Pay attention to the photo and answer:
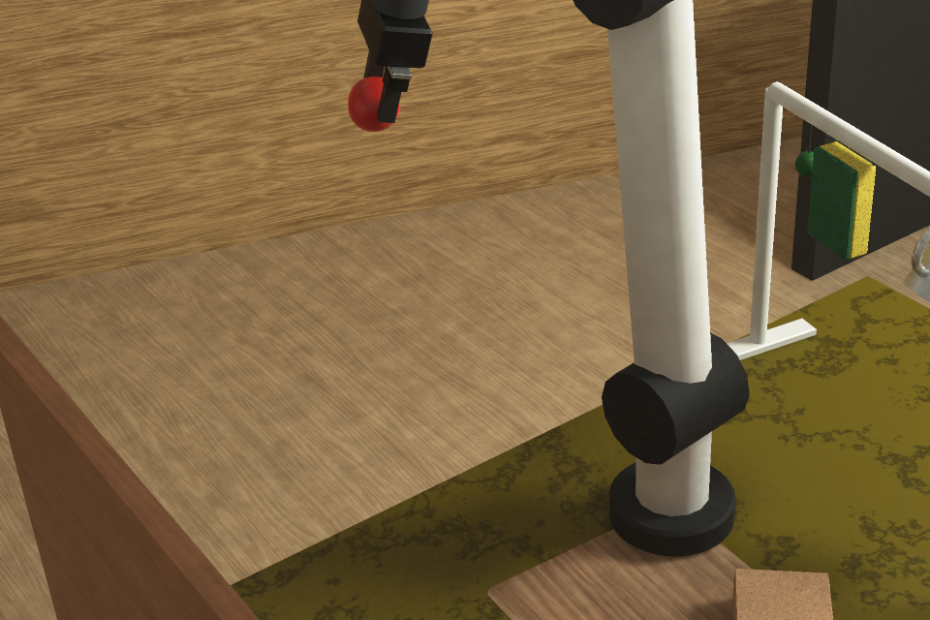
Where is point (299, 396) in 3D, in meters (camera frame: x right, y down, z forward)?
(-0.349, 0.183, 3.164)

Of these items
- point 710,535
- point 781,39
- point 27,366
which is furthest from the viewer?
point 781,39

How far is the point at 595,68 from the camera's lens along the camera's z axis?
3763 mm

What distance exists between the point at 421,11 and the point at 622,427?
0.516 metres

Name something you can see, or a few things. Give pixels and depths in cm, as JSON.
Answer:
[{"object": "sponge", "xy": [841, 200], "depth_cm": 161.3}]

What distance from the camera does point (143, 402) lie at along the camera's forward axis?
3.175m

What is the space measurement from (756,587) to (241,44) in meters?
2.303

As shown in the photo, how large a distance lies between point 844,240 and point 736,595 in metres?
0.412

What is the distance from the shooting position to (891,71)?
328.3 cm

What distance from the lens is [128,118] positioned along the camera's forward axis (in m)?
3.465

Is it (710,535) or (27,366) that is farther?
(710,535)

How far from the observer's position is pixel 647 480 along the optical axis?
1.587m

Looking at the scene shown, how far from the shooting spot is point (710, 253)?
3.574m

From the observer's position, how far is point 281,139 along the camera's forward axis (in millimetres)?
3606

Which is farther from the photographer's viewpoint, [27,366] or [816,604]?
[816,604]

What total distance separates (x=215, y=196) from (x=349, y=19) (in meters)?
0.538

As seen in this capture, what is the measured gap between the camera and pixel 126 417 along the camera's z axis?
313.4cm

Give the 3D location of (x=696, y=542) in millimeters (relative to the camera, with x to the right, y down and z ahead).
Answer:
(244, 246, 1581)
